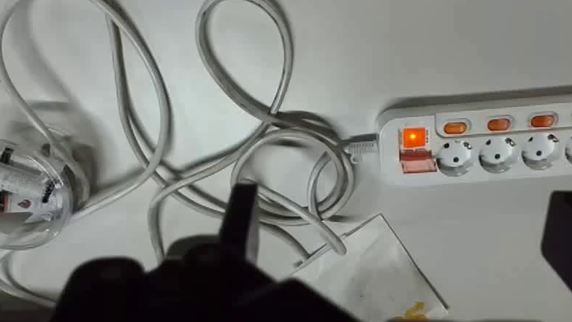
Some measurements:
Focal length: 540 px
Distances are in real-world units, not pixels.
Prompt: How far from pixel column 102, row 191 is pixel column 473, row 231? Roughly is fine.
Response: 42 cm

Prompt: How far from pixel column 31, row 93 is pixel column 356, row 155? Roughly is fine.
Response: 34 cm

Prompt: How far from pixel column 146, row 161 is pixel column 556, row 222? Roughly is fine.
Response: 48 cm

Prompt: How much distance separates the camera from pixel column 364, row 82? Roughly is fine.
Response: 54 cm

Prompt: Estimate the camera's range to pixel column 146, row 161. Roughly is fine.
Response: 58 cm

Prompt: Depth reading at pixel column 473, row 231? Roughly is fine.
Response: 60 cm

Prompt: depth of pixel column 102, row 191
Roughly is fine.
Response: 60 cm

